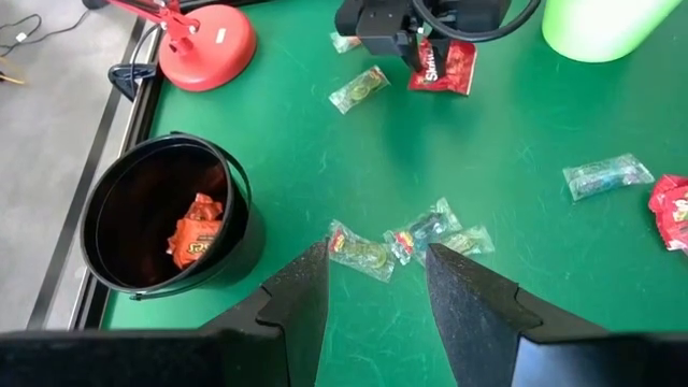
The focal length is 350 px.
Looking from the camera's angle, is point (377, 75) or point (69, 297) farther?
point (69, 297)

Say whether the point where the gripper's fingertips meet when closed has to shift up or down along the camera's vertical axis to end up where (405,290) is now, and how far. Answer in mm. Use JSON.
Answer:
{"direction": "down", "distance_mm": 74}

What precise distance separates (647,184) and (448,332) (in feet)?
1.22

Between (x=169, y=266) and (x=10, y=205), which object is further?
(x=10, y=205)

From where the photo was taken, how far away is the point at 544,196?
0.35m

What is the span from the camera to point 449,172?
1.259 ft

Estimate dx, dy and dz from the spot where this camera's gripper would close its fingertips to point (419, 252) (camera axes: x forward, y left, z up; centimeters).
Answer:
(24.6, -6.4, -3.7)

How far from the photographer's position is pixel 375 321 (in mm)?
340

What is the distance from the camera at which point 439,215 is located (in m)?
0.37

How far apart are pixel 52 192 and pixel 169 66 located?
1.61 m

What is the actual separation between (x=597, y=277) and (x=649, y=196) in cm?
9.9

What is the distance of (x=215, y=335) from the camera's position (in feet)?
0.12

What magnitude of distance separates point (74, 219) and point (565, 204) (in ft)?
6.12

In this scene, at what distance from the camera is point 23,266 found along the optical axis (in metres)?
1.49

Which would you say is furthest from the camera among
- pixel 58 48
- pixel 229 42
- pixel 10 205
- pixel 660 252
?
pixel 58 48

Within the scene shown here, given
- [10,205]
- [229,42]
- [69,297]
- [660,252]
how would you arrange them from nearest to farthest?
[660,252] → [229,42] → [69,297] → [10,205]

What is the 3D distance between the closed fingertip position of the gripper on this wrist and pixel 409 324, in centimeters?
25.2

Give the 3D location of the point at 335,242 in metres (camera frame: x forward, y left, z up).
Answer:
(0.375, 0.012, -0.049)

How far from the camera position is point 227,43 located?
493mm

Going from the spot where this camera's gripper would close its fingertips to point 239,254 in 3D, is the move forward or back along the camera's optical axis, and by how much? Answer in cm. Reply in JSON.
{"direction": "forward", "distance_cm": 21.7}

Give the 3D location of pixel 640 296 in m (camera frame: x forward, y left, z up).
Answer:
(0.306, -0.261, -0.088)

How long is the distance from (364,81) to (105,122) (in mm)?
1799

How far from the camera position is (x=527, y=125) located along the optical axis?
38.7cm

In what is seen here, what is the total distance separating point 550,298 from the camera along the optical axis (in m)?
0.32

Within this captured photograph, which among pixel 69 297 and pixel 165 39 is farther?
pixel 69 297

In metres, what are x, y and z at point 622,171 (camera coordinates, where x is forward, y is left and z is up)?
(0.339, -0.272, 0.025)

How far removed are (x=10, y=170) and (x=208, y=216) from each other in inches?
80.05
